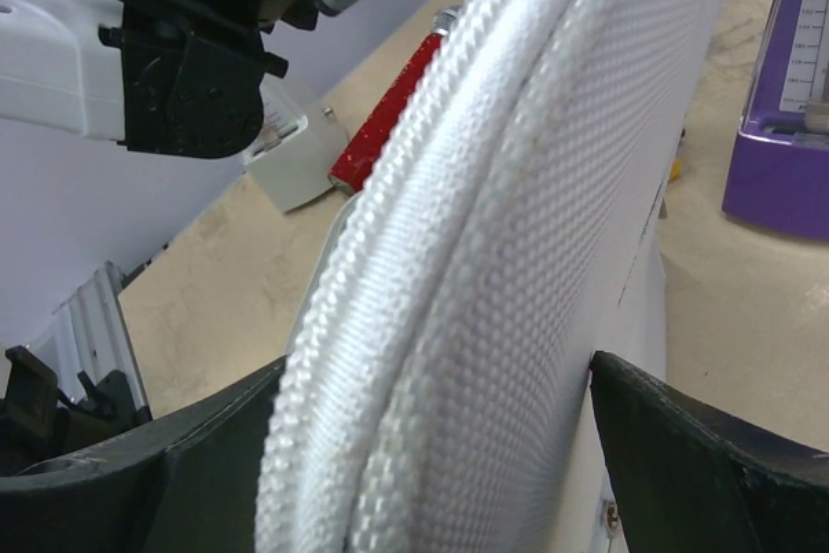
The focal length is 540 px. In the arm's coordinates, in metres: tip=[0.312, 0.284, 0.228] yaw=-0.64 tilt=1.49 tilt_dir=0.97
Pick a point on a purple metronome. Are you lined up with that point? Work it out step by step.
Purple metronome: at (804, 165)
Spot straight below the gripper: (605, 518)
Offset right in the picture ≈ 0.147 m
Offset up in the picture ≈ 0.156 m
Picture right, in the arm's axes = (cos(yaw), sin(yaw)) = (cos(-0.64), sin(-0.64)) = (0.802, -0.597)
Picture up, in the arm's axes = (-sin(yaw), cos(yaw)) = (0.597, 0.802)
Move = offset right × picture right + offset up × picture up = 0.147 × (0.802, -0.597) + 0.156 × (0.597, 0.802) = (0.211, 0.037) m
Target = tip + move = (0.312, 0.284) + (0.211, 0.037) = (0.523, 0.321) m
Length of the move = √(0.211² + 0.037²) = 0.214 m
Lined up (within 0.02 m)? 0.214 ≥ 0.02, so no
